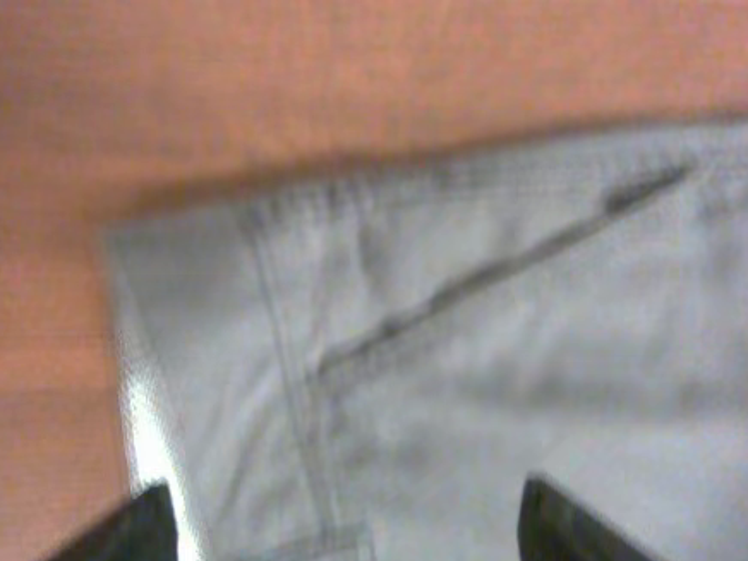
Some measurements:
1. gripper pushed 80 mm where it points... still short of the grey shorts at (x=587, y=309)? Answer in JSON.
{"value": true}
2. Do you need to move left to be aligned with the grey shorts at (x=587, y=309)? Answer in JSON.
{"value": false}
